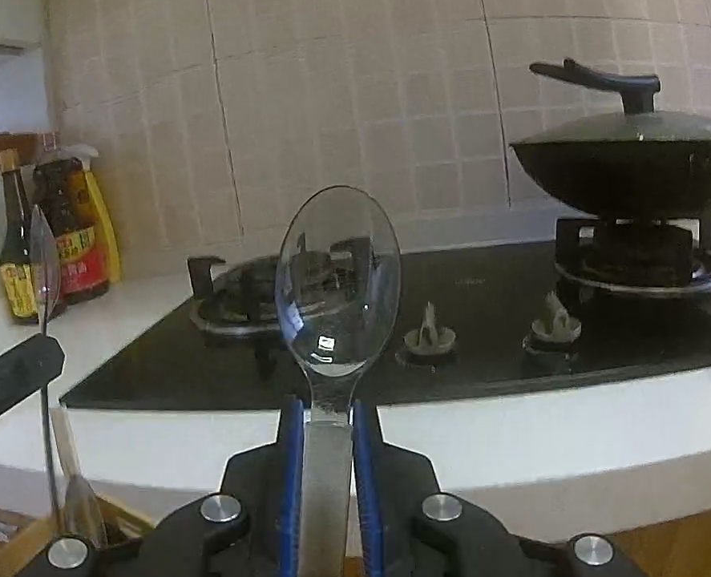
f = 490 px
I'm trying to figure out if the point at <113, 284> or the black stove located at <491, 327> is closer to the camera. Which?
Answer:
black stove located at <491, 327>
How far back from the lens is the black pan located at <628, 159> in centimetres?
Answer:
37.9
The point at <704, 380> is less than 64 centimetres from camera, true?
Answer:
Yes
depth from camera for the point at <327, 354>
Report lengths in centimetres.
Answer:
12.6
From the camera, how far is the point at <583, 272> in centimetres?
Answer:
49.2
Guess how far the point at <165, 458> is from the lens. Report lengths in centimetres.
Answer:
28.5
At what distance from the camera does the point at <228, 62> appear in centimetres?
Answer:
75.0
